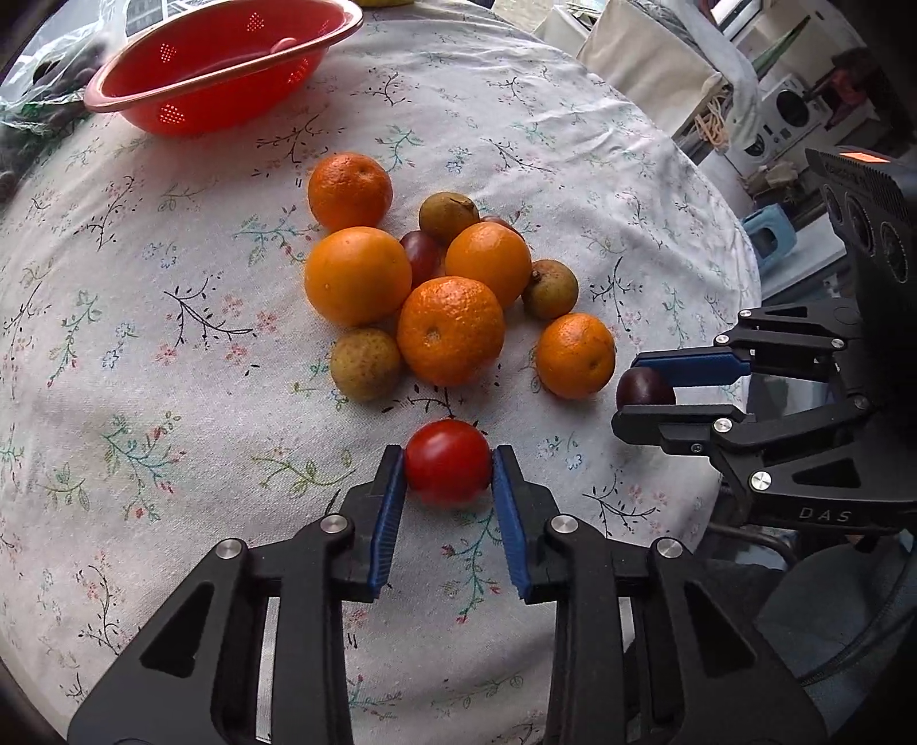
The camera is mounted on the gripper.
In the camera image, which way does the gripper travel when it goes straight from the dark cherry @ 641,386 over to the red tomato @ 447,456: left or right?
left
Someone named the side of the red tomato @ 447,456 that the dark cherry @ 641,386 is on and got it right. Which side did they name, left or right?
right
